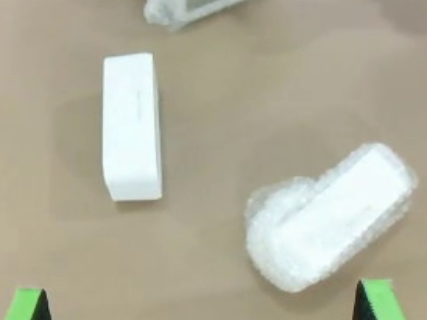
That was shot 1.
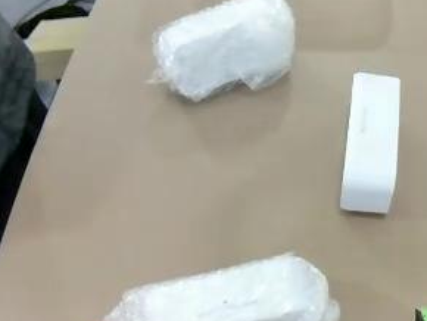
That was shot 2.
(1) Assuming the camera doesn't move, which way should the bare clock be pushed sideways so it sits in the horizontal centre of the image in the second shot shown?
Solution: Left.
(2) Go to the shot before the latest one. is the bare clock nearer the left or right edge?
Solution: Left.
